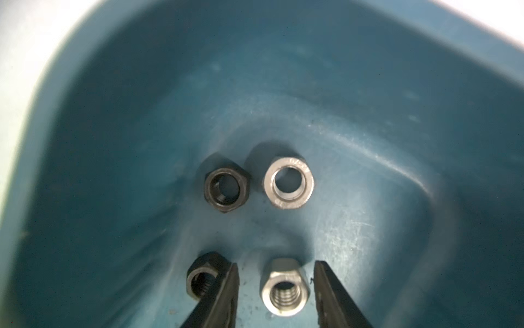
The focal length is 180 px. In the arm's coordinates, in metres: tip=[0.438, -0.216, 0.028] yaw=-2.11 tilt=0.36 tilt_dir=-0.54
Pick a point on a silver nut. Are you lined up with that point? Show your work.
Silver nut: pixel (283, 290)
Where the gripper would land: (271, 269)
Gap right in the image ≈ 0.006 m
Gap up in the image ≈ -0.015 m
Image right, in the arm's axes = (cos(yaw), sin(yaw)) = (cos(-2.11), sin(-2.11)) = (-0.513, -0.858)
Image up, in the arm's axes = (-sin(yaw), cos(yaw)) = (0.858, -0.513)
Move = gap right × image right + gap up × image up = 0.006 × (-0.513, -0.858) + (-0.015) × (0.858, -0.513) = (-0.016, 0.003) m
New position = tip + move = (0.438, -0.216) + (-0.016, 0.003) = (0.422, -0.213) m
Length of the move = √((-0.016)² + 0.003²) = 0.016 m
Lined up (within 0.02 m)? 0.016 < 0.02, so yes
